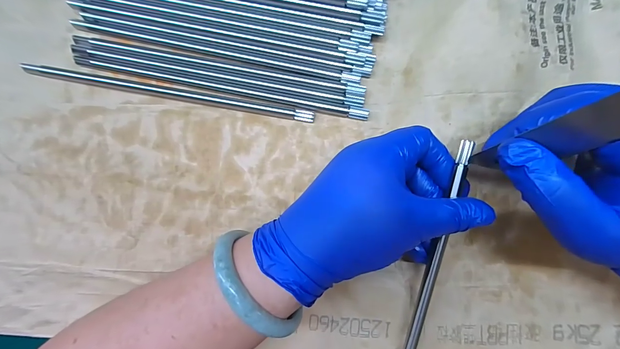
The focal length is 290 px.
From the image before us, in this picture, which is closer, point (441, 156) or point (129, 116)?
point (441, 156)

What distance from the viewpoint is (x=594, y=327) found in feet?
0.61

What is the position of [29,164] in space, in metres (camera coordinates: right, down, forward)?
(-0.219, -0.008, 0.229)

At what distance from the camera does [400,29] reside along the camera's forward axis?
0.21m

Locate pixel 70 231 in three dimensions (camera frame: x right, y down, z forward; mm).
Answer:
(-183, 44, 224)

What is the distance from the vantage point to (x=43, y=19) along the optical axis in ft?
0.80

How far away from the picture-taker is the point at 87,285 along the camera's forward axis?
0.23 meters

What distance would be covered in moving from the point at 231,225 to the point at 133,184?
81 millimetres

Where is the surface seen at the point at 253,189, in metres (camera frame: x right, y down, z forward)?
(-0.043, 0.011, 0.220)

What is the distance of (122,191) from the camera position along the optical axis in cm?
21.7

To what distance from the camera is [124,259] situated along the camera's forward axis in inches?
8.61

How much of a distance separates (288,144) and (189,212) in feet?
0.28

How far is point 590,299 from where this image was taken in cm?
19.1

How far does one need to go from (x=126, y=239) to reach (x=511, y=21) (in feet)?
1.00

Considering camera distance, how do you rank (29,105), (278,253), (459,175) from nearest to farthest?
1. (278,253)
2. (459,175)
3. (29,105)

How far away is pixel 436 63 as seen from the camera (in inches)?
7.70

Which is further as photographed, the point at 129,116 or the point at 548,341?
the point at 129,116

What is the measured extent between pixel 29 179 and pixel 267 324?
0.23 m

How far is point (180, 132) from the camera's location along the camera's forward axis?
0.23m

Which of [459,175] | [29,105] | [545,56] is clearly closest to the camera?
[459,175]

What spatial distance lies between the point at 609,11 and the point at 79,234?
1.327 ft

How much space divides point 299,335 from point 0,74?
1.023 feet

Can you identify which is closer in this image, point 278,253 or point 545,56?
point 278,253
